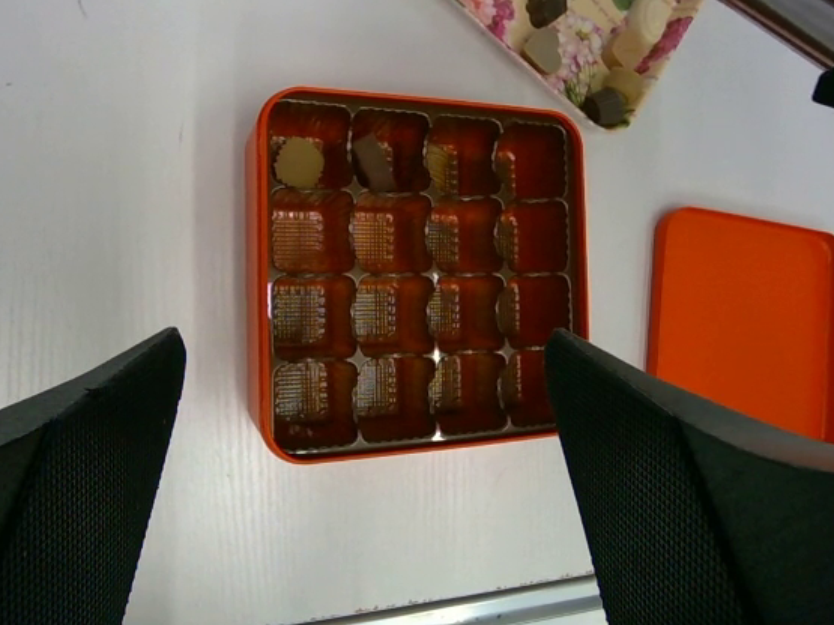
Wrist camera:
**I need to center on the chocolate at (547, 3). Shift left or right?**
right

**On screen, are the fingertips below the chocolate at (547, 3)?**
yes

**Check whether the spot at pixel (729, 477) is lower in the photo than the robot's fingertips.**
yes

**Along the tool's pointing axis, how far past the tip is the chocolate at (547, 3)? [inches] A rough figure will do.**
11 inches

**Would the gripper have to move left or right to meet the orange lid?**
right

